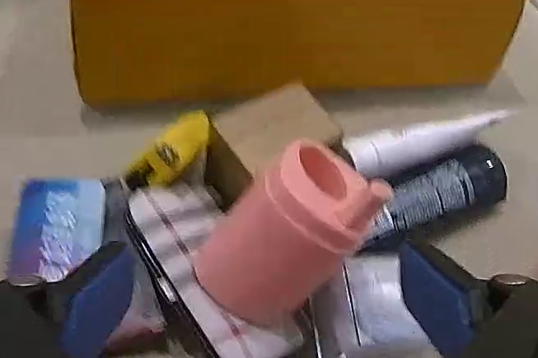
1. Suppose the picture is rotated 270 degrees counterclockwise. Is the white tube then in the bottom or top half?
bottom
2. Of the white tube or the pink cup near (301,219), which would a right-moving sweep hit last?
the white tube
